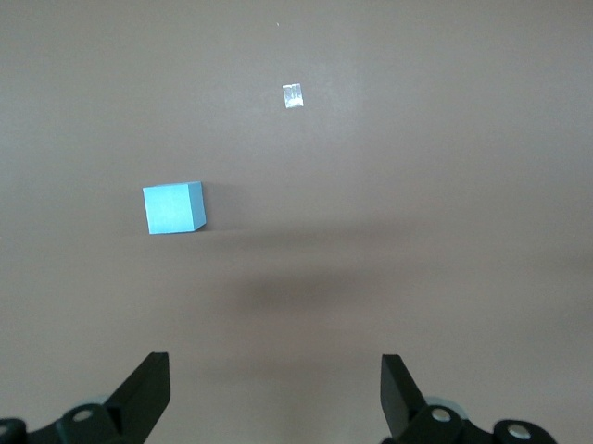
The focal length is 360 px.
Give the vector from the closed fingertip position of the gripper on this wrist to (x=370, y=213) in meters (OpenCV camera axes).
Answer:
(0.113, -0.081, 0.360)

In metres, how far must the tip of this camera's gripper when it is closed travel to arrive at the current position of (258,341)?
0.423

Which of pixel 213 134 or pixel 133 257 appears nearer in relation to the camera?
pixel 213 134

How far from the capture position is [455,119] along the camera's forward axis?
497mm

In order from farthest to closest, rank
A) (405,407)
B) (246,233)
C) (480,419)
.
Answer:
(480,419) > (246,233) > (405,407)

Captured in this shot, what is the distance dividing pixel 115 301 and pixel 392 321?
43.1cm

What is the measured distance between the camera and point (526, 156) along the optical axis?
0.508 metres

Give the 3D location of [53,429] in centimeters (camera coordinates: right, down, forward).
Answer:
(-7.2, 5.9, 10.4)

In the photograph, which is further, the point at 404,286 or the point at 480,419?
the point at 480,419

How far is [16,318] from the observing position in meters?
0.556

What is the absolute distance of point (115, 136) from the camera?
50.1 cm

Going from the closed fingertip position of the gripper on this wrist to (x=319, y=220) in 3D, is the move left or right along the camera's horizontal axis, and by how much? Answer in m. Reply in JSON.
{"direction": "right", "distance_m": 0.039}

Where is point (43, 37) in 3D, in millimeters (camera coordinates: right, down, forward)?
(-340, -251, 473)

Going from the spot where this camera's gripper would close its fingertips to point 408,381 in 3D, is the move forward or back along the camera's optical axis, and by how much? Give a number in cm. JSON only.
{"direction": "back", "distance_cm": 3.9}

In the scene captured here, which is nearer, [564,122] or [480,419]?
[564,122]

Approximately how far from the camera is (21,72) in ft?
1.582

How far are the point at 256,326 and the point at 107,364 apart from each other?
0.826 ft

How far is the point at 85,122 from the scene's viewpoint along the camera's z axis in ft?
1.627

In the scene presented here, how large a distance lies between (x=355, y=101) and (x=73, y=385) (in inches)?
24.68

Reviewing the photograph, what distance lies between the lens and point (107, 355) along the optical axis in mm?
570

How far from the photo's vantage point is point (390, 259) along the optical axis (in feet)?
1.767

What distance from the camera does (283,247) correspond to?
53.4 cm

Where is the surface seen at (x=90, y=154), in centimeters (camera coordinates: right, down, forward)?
(-29.7, -10.1, 50.6)

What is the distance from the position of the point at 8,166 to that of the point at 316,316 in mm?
498

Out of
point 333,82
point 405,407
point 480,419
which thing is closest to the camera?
point 405,407

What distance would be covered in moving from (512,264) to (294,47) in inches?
17.66

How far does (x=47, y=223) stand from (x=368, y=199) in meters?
0.473
